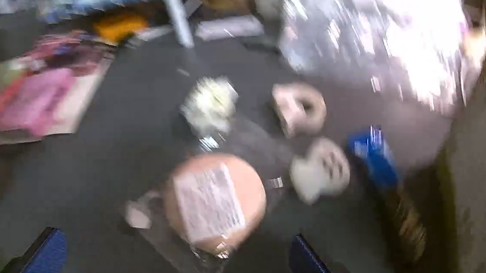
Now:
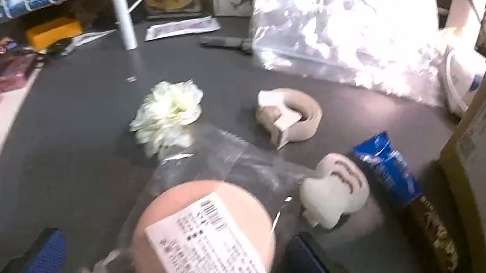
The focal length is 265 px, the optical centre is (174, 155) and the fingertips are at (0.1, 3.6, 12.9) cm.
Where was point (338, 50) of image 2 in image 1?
[356, 52]
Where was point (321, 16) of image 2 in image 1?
[342, 21]
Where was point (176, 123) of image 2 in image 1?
[215, 113]
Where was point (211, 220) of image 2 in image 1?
[218, 181]
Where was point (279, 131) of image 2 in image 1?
[284, 120]
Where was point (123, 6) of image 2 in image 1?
[176, 10]
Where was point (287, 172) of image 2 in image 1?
[282, 154]
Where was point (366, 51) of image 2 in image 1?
[383, 55]
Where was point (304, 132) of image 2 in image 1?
[309, 124]
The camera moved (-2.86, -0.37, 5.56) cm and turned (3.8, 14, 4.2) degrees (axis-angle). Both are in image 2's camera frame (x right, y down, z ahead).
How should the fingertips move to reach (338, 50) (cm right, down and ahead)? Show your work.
In image 1: (356, 52)
Lens distortion: too large to triangulate
Depth ≈ 19.1 cm
Right of the camera ≈ 14.7 cm
Down from the camera ≈ -9.5 cm
From the fingertips = (right, down, depth) − fingertips = (14.7, -9.5, 19.1) − (0.1, 3.6, 12.9) = (14.6, -13.1, 6.2) cm
If I closed now, would that point be between the fingertips? no
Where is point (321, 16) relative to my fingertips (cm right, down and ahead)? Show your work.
In image 1: (342, 21)
Lens distortion: too large to triangulate
Depth ≈ 19.2 cm
Right of the camera ≈ 13.5 cm
Down from the camera ≈ -12.8 cm
From the fingertips = (right, down, depth) − fingertips = (13.5, -12.8, 19.2) − (0.1, 3.6, 12.9) = (13.4, -16.4, 6.3) cm
If I closed now, would that point be between the fingertips? no
